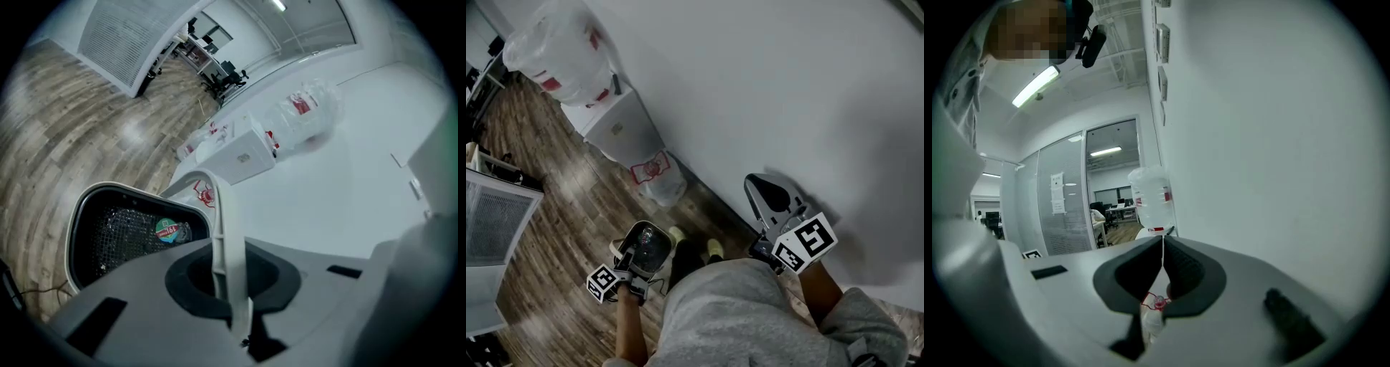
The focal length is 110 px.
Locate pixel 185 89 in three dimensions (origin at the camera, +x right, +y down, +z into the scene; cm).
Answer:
(-84.4, -184.2, 165.5)

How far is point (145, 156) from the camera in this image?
784 mm

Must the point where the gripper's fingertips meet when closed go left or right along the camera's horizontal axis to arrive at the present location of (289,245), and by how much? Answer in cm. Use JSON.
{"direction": "right", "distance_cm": 23.4}

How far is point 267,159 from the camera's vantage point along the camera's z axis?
56.2cm

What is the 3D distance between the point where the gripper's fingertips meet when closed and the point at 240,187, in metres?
0.596

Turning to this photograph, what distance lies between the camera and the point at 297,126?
42.4 cm

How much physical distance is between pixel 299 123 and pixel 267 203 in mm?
418

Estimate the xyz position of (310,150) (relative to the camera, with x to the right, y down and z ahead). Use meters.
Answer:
(0.445, -0.173, 0.492)

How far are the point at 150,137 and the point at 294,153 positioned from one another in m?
1.206

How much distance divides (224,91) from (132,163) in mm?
3454

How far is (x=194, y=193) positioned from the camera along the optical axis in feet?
1.786

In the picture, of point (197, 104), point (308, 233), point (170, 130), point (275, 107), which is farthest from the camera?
point (197, 104)

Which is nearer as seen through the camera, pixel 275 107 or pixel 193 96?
pixel 275 107

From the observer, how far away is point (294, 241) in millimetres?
362

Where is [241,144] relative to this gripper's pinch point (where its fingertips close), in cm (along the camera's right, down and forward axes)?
(5.3, -23.6, 38.7)

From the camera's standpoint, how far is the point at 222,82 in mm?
2300

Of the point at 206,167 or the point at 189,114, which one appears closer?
the point at 206,167

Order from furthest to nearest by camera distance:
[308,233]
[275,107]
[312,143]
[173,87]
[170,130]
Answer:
[173,87] → [170,130] → [312,143] → [275,107] → [308,233]

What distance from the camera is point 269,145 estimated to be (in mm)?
527

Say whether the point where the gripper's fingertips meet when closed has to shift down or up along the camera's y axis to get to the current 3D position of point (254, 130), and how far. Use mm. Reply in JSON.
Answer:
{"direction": "up", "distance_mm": 286}

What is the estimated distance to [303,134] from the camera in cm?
46.2

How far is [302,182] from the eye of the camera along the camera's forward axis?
45.8cm

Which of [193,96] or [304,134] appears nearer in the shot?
[304,134]

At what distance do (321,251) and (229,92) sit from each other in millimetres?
4224

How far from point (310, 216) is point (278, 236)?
0.156 m

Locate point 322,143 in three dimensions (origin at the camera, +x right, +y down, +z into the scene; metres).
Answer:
(0.506, -0.211, 0.459)

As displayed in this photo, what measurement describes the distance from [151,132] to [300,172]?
1.283 m
